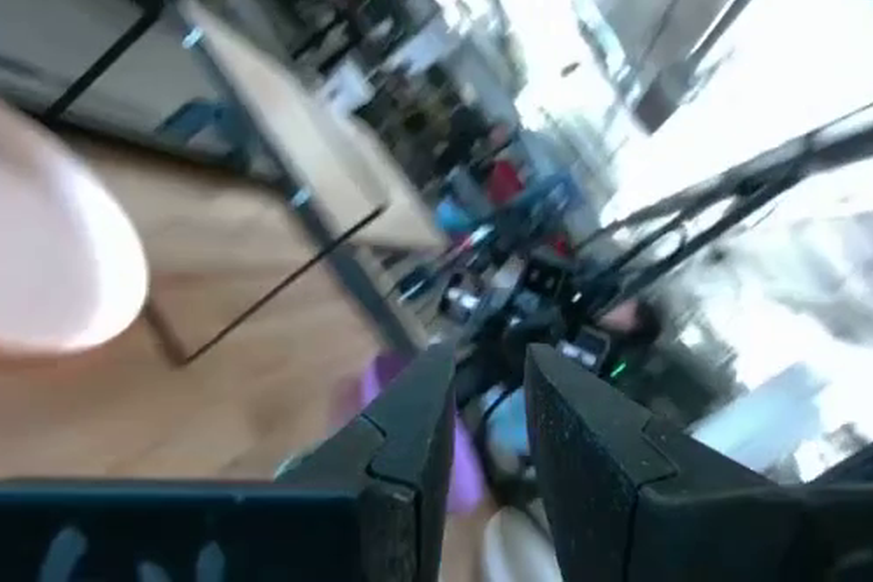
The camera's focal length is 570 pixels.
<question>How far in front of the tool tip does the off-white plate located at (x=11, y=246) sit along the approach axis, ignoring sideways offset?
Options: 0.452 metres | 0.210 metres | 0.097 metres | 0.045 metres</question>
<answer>0.210 metres</answer>
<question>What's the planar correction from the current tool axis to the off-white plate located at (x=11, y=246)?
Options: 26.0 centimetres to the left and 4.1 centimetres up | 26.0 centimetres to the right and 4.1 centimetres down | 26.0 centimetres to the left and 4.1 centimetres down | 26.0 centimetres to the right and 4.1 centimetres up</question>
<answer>26.0 centimetres to the left and 4.1 centimetres down</answer>
